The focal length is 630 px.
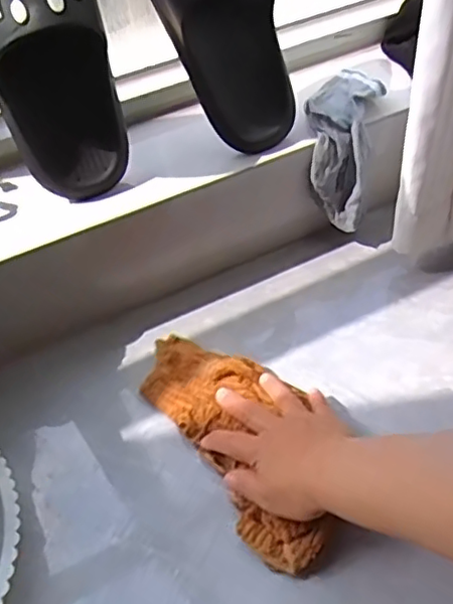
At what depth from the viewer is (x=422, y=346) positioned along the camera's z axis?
0.59 metres

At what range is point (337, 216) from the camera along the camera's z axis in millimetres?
656

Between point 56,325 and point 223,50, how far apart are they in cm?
32.5

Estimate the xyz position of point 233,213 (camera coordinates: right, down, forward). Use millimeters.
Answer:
(7, -96, 679)

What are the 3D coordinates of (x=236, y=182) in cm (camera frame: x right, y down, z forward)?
(1.0, -12.7, 66.0)

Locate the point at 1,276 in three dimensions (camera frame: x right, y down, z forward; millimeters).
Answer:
(-224, -28, 647)

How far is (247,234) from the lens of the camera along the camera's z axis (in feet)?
2.25

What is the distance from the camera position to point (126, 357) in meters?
0.64

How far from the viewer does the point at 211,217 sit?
68.1 centimetres

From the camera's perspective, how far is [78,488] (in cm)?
56.6

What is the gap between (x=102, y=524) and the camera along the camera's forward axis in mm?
544

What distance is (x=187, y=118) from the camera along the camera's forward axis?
0.64m

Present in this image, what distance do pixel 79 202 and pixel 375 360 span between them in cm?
31.7

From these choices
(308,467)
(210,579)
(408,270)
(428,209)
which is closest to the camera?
(308,467)

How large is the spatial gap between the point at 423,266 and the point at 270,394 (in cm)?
21.8

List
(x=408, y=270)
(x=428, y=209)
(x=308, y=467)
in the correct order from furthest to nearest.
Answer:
1. (x=408, y=270)
2. (x=428, y=209)
3. (x=308, y=467)

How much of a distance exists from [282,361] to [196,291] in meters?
0.14

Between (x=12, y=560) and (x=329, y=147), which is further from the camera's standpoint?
(x=329, y=147)

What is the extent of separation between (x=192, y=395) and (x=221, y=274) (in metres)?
0.17

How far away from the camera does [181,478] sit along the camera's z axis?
0.55 metres

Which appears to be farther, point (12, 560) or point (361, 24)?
point (361, 24)

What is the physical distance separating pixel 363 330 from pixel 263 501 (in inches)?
8.16

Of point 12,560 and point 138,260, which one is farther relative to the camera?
point 138,260
